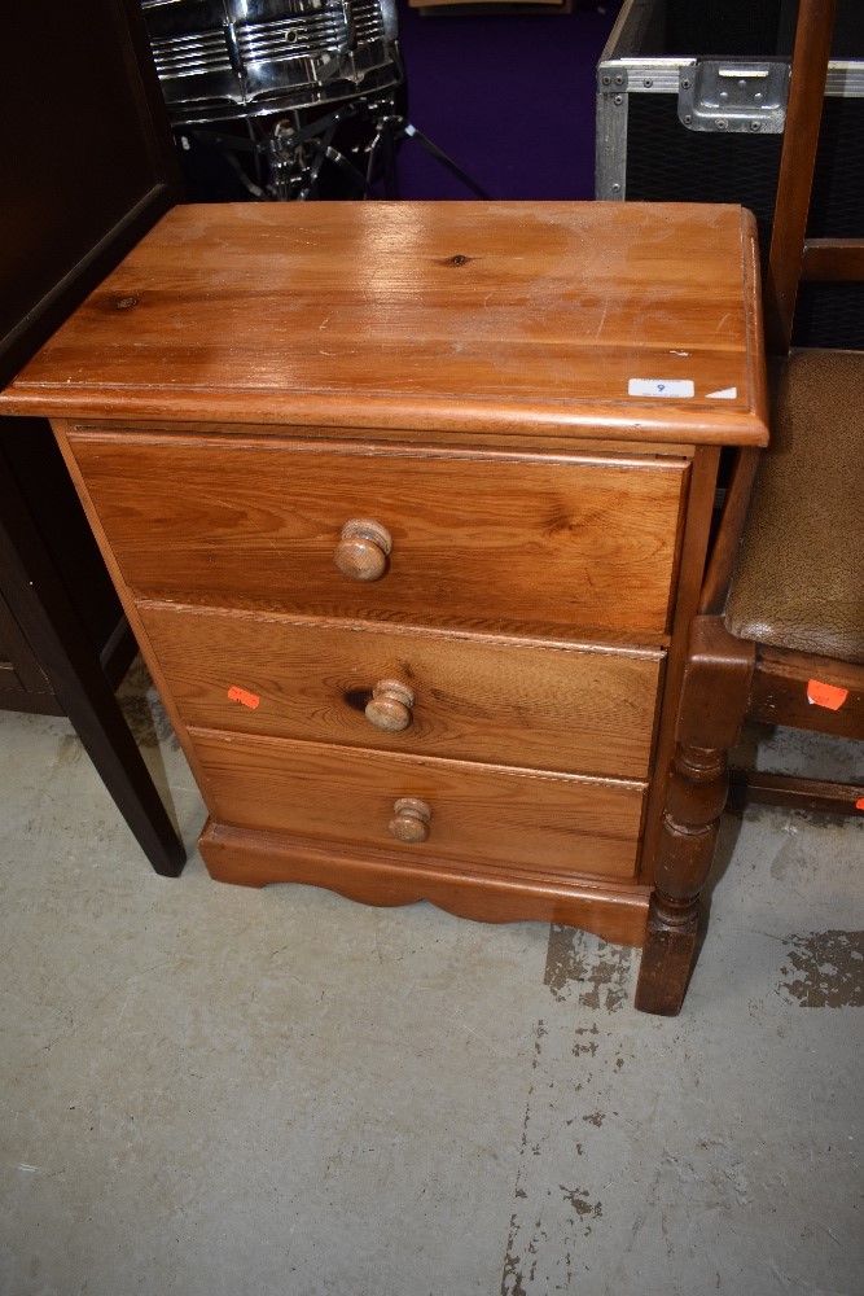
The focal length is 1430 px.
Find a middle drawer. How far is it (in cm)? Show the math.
Pixel: (411, 688)
Edges: (158, 657), (652, 719)
Span in the image = √((652 - 158)² + (719 - 657)²) = 498 px
Actual span ≈ 39.7 cm
Depth = focal length × actual span / span in the image = 1430 × 39.7 / 498 = 114.0 cm
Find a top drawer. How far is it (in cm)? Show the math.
Pixel: (419, 509)
Edges: (92, 499), (672, 551)
Span in the image = √((672 - 92)² + (551 - 499)²) = 582 px
Actual span ≈ 42.1 cm
Depth = focal length × actual span / span in the image = 1430 × 42.1 / 582 = 103.4 cm
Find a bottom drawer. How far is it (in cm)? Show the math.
Pixel: (444, 796)
Edges: (204, 773), (639, 835)
Span in the image = √((639 - 204)² + (835 - 773)²) = 439 px
Actual span ≈ 38.1 cm
Depth = focal length × actual span / span in the image = 1430 × 38.1 / 439 = 124.1 cm
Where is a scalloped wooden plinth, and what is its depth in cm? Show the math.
Pixel: (424, 884)
Edges: (198, 845), (645, 915)
Span in the image = √((645 - 198)² + (915 - 845)²) = 452 px
Actual span ≈ 41.0 cm
Depth = focal length × actual span / span in the image = 1430 × 41.0 / 452 = 129.7 cm
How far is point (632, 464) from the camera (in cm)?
96.5
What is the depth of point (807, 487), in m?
1.07
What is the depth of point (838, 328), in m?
1.55
